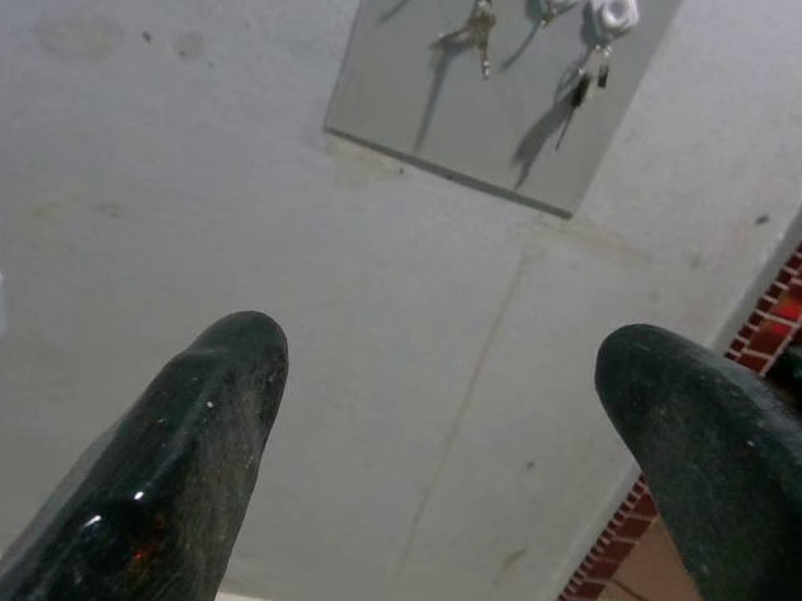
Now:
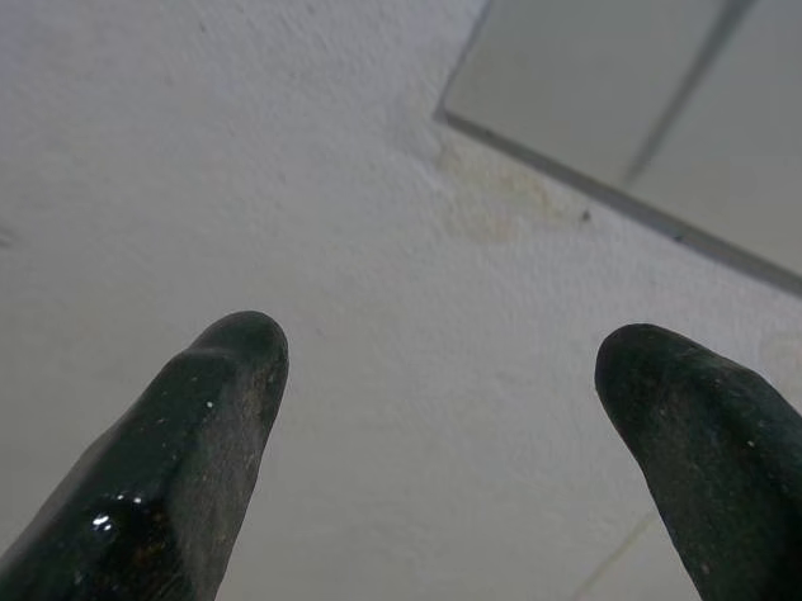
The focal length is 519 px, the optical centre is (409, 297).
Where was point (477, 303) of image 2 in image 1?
[353, 219]
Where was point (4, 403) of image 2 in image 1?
[84, 327]
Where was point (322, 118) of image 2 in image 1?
[249, 125]
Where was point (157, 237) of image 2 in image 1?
[169, 204]
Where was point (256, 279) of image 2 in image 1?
[227, 221]
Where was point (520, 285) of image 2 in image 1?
[374, 205]
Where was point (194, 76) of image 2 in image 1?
[181, 112]
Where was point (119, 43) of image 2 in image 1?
[142, 100]
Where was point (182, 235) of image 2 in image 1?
[183, 200]
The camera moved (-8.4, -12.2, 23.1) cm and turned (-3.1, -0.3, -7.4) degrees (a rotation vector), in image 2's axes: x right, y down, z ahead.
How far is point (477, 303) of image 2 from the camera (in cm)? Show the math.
In image 1: (353, 219)
Lens distortion: small
Corrected for the turn = (353, 219) rotated by (3.1, 0.3, 7.4) degrees = (368, 184)
Parallax in y = 184 - 303 = -119 px
Pixels from centre = 184 - 297 = -113 px
Depth = (focal length × move down - pixels from centre × move ahead) / parallax = (519 × (-12.2) - (-113) × 23.1) / (-119) = (-6331.8 - (-2610.3)) / (-119) = -3721.5 / (-119) = 31.3 cm
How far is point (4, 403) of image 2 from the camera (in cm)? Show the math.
In image 1: (84, 327)
Lens distortion: small
Corrected for the turn = (84, 327) rotated by (3.1, 0.3, 7.4) degrees = (88, 257)
Parallax in y = 257 - 403 = -146 px
Pixels from centre = 257 - 297 = -40 px
Depth = (focal length × move down - pixels from centre × move ahead) / parallax = (519 × (-12.2) - (-40) × 23.1) / (-146) = (-6331.8 - (-924)) / (-146) = -5407.8 / (-146) = 37.0 cm
